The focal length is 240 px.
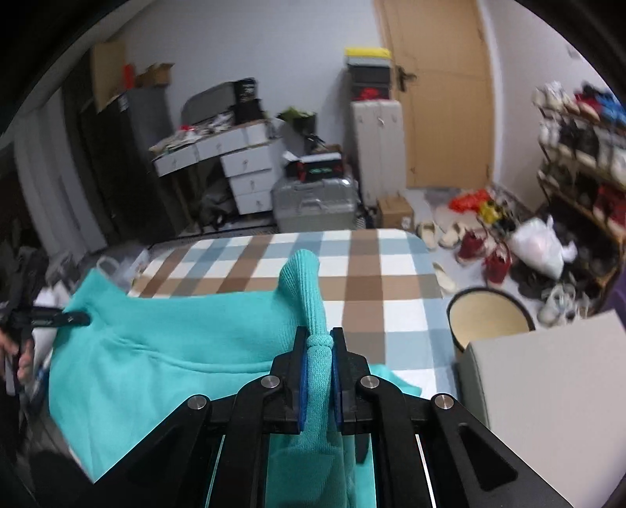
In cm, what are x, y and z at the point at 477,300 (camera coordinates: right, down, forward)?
(39.0, 6.9, 49.9)

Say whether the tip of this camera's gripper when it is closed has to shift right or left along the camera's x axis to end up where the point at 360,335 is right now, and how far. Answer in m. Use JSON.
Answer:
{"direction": "right", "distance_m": 0.054}

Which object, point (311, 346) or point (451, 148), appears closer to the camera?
point (311, 346)

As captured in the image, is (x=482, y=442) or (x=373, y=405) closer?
(x=482, y=442)

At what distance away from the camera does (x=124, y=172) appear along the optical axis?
1.336 meters

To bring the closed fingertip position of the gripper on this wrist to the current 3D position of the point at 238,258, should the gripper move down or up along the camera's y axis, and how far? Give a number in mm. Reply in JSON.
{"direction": "up", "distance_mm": 69}

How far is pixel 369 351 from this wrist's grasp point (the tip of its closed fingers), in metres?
0.182

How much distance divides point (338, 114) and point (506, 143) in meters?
1.310

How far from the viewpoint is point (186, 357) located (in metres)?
0.220

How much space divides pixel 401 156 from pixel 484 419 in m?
1.318

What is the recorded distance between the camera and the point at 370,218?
1.385 metres

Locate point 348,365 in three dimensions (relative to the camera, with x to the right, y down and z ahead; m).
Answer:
(0.012, 0.036, 0.089)

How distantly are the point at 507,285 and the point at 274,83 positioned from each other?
1.903 meters

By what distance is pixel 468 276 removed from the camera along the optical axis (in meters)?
0.918

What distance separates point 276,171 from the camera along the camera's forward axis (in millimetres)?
1391

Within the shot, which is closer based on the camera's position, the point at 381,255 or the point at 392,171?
the point at 381,255

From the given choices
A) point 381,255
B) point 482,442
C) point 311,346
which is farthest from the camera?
point 381,255

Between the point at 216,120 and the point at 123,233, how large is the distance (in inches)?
61.33

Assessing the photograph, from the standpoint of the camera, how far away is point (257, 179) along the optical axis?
1408 millimetres

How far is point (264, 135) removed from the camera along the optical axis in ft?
4.238

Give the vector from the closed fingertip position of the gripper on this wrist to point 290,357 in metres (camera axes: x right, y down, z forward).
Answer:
(-0.013, -0.002, -0.035)

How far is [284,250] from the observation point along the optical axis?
509 mm

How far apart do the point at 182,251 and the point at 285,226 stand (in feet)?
2.528

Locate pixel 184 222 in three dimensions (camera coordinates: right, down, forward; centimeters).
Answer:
(-114.0, -42.1, 179.3)

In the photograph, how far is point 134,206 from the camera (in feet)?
5.061

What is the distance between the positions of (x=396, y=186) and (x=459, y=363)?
4.056 ft

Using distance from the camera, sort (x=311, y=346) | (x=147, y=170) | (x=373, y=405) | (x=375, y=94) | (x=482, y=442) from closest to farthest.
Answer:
(x=482, y=442), (x=373, y=405), (x=311, y=346), (x=375, y=94), (x=147, y=170)
